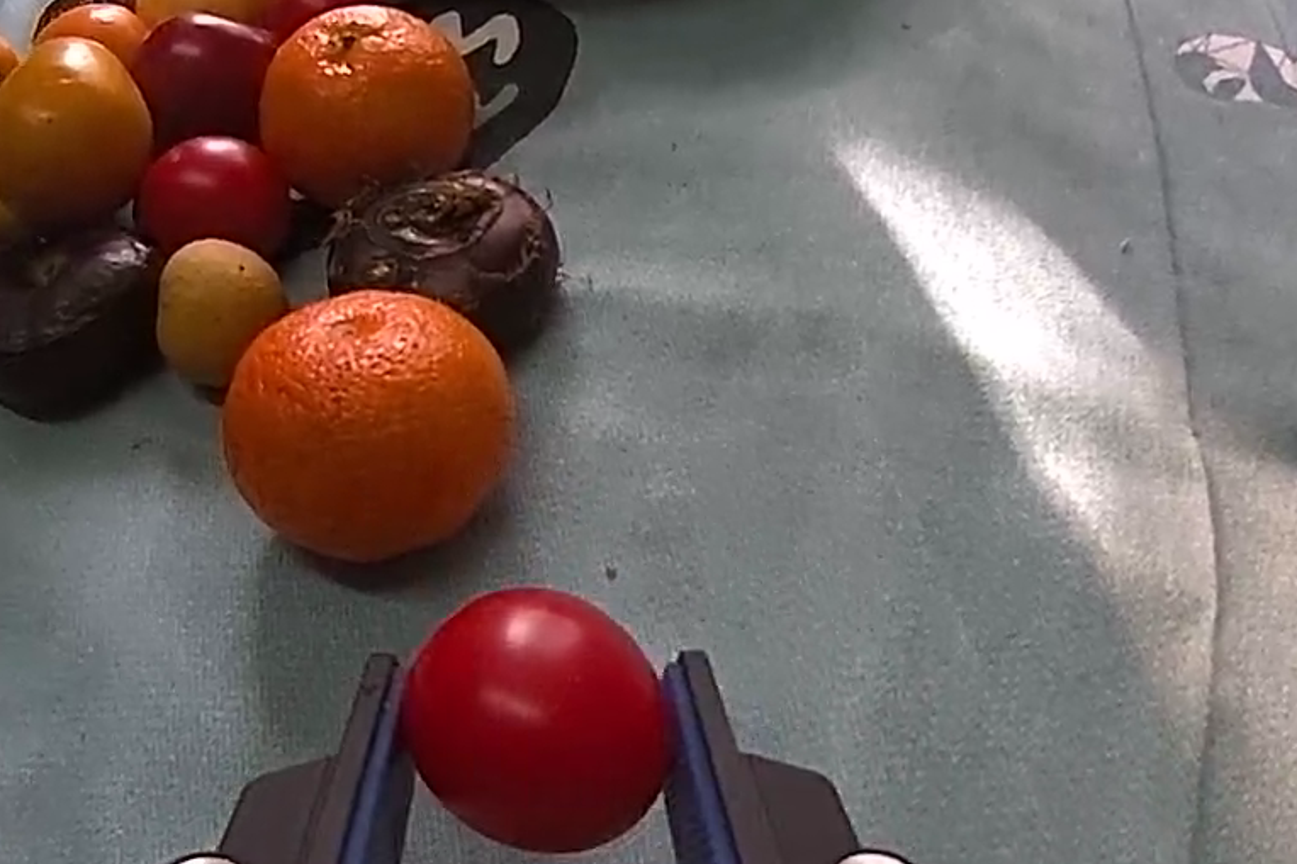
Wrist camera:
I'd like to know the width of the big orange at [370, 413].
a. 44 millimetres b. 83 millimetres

a

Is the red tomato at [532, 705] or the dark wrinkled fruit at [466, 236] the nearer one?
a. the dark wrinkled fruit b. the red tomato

b

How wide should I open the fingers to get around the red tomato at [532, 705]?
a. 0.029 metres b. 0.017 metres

a

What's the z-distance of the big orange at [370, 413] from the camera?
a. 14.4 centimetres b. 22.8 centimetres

a

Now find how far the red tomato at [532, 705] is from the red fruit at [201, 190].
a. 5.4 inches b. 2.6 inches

a

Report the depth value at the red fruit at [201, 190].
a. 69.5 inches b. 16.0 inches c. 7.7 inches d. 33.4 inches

c

